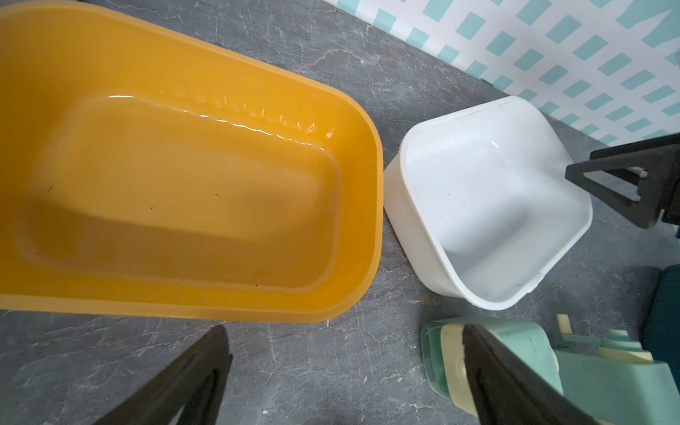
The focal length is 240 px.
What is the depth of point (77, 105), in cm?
17.7
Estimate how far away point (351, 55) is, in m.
0.305
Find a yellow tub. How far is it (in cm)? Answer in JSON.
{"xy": [192, 169], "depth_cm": 19.8}
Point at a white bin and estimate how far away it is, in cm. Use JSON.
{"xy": [487, 213], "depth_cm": 30.2}
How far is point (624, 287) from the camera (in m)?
0.356
